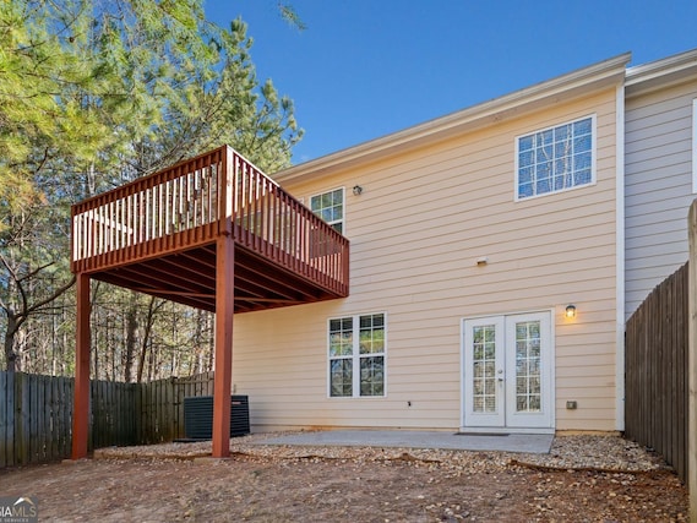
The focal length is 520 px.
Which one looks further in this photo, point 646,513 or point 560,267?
point 560,267

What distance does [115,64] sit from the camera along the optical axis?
4007mm

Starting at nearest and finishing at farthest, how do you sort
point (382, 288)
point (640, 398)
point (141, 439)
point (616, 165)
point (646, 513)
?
1. point (646, 513)
2. point (640, 398)
3. point (616, 165)
4. point (382, 288)
5. point (141, 439)

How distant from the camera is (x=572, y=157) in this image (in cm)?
740

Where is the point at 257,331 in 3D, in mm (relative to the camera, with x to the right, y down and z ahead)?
(-1827, 1408, 10519)

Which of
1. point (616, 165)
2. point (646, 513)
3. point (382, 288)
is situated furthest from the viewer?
point (382, 288)

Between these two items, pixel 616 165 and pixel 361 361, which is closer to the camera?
pixel 616 165

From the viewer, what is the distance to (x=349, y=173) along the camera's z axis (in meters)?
9.66

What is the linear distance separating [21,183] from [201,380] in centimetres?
621

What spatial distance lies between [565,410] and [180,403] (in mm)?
7515

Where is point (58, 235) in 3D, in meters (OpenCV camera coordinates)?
(-6.67, -0.59, 12.02)

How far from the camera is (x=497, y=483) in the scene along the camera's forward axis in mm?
4278

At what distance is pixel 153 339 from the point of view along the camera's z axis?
18.7m

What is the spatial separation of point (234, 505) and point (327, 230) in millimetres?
5472

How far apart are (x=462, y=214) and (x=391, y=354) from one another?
2560 mm

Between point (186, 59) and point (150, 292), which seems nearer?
point (186, 59)

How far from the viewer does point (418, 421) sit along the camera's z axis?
26.9 feet

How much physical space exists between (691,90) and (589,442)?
4.72 metres

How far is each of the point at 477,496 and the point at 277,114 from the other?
41.6 ft

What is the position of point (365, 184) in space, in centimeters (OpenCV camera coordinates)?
(31, -140, 943)

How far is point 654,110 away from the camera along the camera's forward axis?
704 cm

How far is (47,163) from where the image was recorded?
33.2ft

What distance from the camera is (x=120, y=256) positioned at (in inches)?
301
